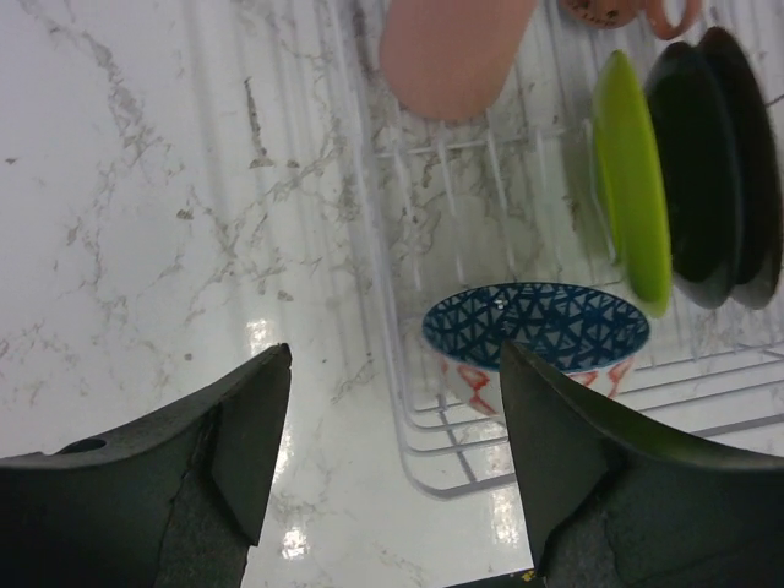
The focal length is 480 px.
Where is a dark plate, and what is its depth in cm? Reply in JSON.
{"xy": [761, 257], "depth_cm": 22.2}
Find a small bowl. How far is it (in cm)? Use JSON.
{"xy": [586, 331], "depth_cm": 29.1}
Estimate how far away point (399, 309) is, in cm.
33.2
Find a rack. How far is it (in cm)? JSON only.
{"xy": [483, 201], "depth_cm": 34.0}
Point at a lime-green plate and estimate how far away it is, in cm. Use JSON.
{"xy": [630, 186], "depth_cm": 22.1}
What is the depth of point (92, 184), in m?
0.312
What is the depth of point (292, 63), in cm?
32.8
